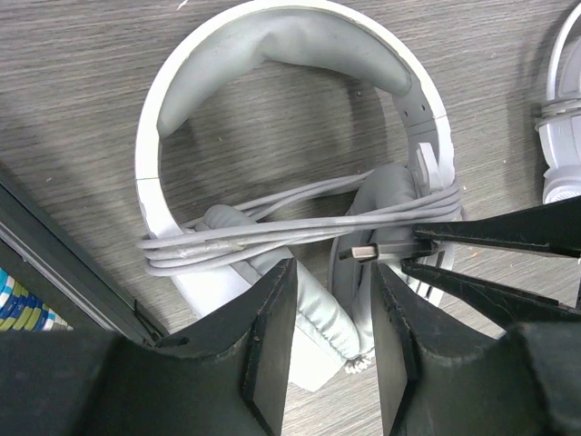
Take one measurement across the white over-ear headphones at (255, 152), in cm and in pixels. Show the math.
Physical span ≈ 13.3 cm
Endpoints: (151, 87), (396, 240)
Span in the image = √((396 − 151)² + (240 − 87)²) = 289 px
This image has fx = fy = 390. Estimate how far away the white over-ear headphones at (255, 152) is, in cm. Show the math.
Distance from the camera = focal length × physical span / span in the image = 390 × 13.3 / 289 = 17.9 cm
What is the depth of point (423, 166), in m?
0.212
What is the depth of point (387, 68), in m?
0.219
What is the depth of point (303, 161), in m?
0.263
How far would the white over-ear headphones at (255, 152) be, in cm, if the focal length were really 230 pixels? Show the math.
Distance from the camera = focal length × physical span / span in the image = 230 × 13.3 / 289 = 10.6 cm
